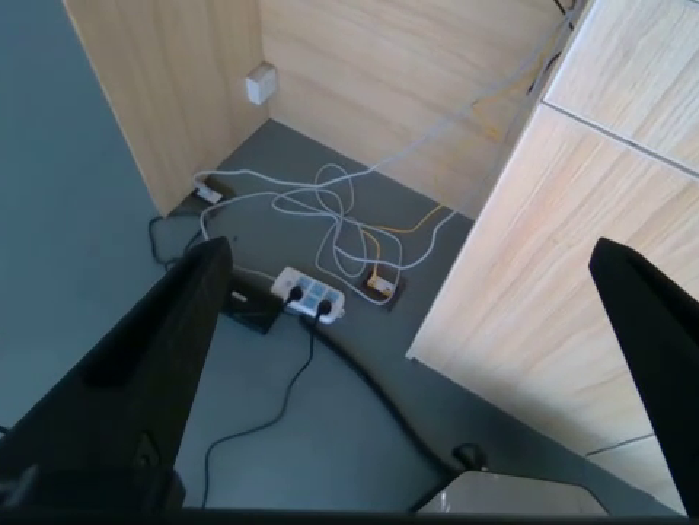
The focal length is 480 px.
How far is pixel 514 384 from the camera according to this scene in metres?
0.904

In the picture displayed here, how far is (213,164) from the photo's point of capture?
1244mm

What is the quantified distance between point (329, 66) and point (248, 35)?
0.647ft

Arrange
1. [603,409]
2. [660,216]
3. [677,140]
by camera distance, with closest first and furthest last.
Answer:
[677,140], [660,216], [603,409]

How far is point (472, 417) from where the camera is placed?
1026mm

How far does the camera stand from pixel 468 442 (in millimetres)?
1001

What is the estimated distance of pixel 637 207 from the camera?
19.24 inches

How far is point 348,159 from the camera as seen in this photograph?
131.3 cm

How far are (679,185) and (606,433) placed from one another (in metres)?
0.599

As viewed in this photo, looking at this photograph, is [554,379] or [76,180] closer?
[554,379]

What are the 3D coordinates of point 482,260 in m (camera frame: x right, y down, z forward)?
(0.191, -0.004, 0.678)

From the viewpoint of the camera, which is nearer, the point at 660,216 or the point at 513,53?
the point at 660,216

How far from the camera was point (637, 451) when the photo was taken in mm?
863

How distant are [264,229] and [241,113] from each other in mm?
308

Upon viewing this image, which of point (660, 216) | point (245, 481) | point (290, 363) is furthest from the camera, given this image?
point (290, 363)

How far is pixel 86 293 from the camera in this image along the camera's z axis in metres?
1.078

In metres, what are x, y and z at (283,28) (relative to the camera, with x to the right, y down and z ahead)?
(-0.151, -0.540, 1.126)

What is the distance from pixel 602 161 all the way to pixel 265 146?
0.987 m

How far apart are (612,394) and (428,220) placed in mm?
625

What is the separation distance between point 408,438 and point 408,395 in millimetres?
88

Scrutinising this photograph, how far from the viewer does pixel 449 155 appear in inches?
44.71

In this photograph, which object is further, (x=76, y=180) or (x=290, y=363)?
(x=76, y=180)

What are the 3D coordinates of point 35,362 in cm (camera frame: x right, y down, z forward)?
(-62.7, 20.0, 99.7)
